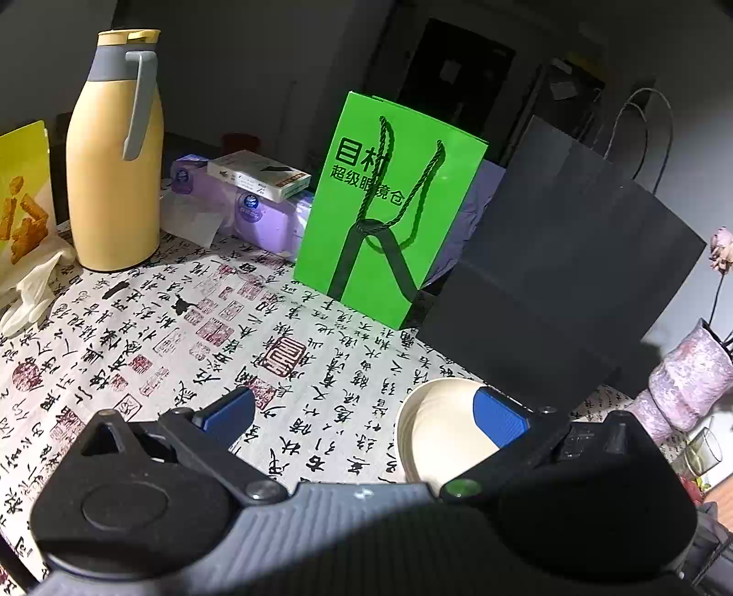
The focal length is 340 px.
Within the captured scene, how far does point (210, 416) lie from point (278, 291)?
1.222 feet

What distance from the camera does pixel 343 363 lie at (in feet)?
1.33

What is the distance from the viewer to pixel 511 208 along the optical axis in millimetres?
355

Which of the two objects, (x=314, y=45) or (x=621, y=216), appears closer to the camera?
(x=621, y=216)

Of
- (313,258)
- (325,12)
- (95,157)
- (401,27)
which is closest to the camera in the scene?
(95,157)

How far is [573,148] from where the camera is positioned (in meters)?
0.30

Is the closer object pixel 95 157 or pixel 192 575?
pixel 192 575

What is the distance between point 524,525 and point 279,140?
2.96 m

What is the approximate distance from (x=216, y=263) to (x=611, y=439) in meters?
0.49

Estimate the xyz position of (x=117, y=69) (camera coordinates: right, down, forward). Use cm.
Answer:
(-27.6, -26.2, 23.5)

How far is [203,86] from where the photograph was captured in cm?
229.1

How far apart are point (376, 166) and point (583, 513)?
38.5 cm

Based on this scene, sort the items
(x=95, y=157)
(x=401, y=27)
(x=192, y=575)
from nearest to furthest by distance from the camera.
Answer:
(x=192, y=575) < (x=95, y=157) < (x=401, y=27)

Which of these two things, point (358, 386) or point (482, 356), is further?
point (482, 356)

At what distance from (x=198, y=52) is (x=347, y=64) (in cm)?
133.1

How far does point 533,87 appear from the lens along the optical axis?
2170 millimetres

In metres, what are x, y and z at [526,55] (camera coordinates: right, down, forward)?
(1.911, -2.952, 2.912)

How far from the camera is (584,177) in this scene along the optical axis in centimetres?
30.3

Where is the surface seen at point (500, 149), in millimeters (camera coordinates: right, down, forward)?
(1595, -1832, 3505)

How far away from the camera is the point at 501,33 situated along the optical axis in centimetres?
280.2

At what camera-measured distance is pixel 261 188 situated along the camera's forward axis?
1.448 ft

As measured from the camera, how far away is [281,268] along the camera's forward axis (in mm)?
506

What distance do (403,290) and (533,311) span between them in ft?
0.56
